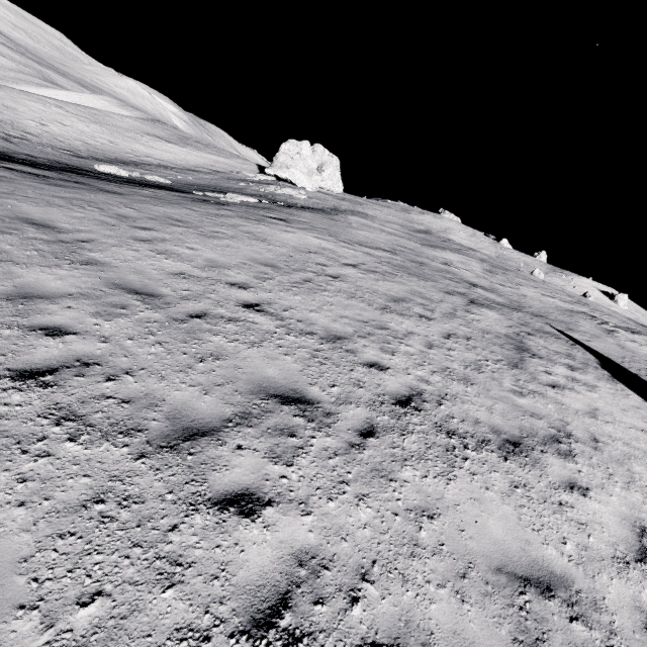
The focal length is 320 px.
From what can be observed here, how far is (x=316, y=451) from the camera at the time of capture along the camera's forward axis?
4.69 meters

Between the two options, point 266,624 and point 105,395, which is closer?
point 266,624

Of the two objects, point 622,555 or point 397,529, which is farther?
point 622,555

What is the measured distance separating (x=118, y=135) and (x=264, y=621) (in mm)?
53051

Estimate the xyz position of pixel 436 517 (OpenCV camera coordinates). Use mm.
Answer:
(1530, 2628, 4391)

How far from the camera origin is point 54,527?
297cm

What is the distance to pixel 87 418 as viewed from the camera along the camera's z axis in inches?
158

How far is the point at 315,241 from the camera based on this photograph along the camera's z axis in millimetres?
14359

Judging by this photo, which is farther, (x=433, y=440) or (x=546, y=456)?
(x=546, y=456)

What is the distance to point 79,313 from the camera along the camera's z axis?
5648 millimetres

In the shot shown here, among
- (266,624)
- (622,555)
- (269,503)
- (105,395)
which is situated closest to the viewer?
(266,624)

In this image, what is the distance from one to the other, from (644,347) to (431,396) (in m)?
18.7

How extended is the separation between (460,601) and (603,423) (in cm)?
731

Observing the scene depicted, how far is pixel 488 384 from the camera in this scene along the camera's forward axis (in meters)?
8.02

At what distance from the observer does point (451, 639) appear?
3229mm

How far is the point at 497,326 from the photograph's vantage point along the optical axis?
12312mm

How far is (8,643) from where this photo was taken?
2.32 metres

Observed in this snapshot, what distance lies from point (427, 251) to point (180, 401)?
20.9 meters

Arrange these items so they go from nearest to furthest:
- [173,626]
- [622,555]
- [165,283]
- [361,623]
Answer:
[173,626] → [361,623] → [622,555] → [165,283]

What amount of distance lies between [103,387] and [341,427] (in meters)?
3.51

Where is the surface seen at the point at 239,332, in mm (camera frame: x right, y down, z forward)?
(-1743, 177, 6680)

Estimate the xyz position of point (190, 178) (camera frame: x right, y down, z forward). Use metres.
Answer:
(-12.47, -13.61, 30.34)

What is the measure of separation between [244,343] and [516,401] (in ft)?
21.3
